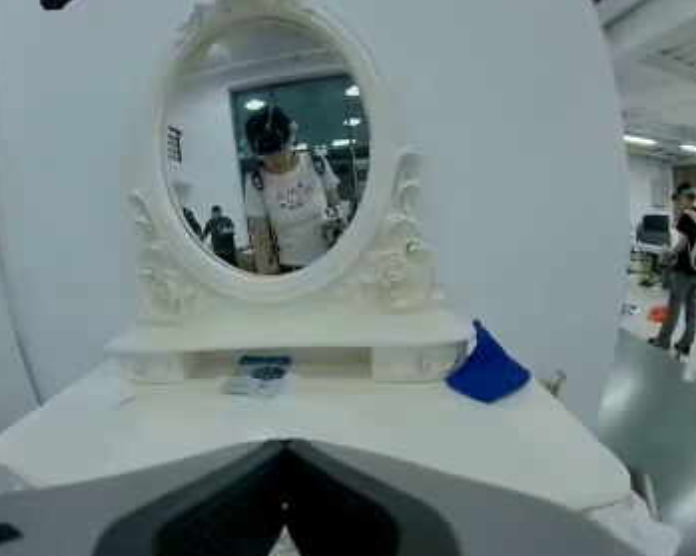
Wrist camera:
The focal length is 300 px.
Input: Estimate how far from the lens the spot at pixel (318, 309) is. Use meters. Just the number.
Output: 0.622
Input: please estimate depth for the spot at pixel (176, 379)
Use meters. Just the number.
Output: 0.530
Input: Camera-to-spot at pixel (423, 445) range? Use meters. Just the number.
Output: 0.384
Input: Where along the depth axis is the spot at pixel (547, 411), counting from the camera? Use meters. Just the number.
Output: 0.425
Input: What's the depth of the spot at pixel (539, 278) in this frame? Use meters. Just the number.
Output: 0.653
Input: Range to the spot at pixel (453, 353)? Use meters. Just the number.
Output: 0.524
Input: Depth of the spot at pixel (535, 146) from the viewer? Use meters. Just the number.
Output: 0.603
